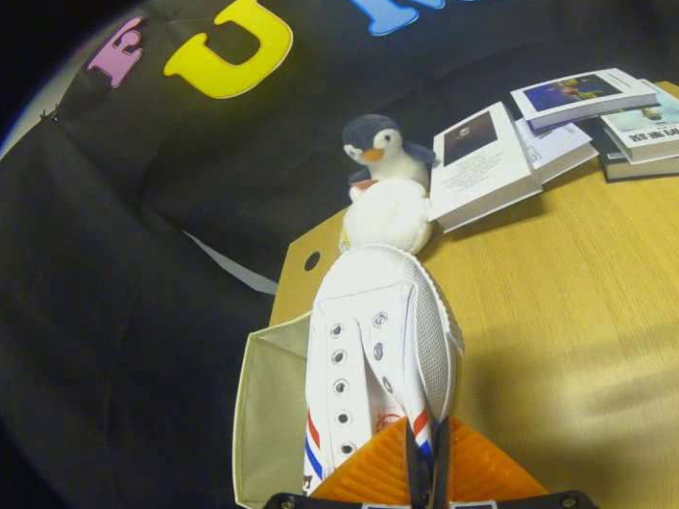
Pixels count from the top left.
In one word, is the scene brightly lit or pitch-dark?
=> Bright
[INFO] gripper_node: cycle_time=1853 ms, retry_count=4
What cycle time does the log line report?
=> The log line reports a cycle time of 1853 ms.
Estimate the camera's range to point <306, 121>. In cm, please.
=> Somewhere near 72.8cm.
How far away does the beige fabric storage box at <272, 411> sit from the point where this was shot? In cm, please.
=> The depth is 36.0cm.
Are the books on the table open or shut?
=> The books are shut.
How long would a straight line from the light wooden table at <649, 325> to the beige fabric storage box at <272, 411> be? In cm, please.
=> Somewhere around 45.9cm.
How much distance separates the camera from the light wooden table at <649, 325>? In cm, please.
=> 18.6cm or so.
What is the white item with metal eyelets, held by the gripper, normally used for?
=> Wearing on a foot
